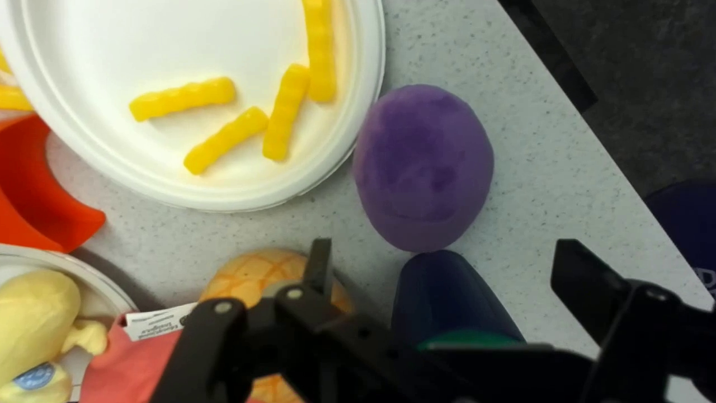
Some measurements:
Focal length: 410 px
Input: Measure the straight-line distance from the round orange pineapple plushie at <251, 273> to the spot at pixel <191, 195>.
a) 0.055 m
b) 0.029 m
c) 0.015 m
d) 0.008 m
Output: a
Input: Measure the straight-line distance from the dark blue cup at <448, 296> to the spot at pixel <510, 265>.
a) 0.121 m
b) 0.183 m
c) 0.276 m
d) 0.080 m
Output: d
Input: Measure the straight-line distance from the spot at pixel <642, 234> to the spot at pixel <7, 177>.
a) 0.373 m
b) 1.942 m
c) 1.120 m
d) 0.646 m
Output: a
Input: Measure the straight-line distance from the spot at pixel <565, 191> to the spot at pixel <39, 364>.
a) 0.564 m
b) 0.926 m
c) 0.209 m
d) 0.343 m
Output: d
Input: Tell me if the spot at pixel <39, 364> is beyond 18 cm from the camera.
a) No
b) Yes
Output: b
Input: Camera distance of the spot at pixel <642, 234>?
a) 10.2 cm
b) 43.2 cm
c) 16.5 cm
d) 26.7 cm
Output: d
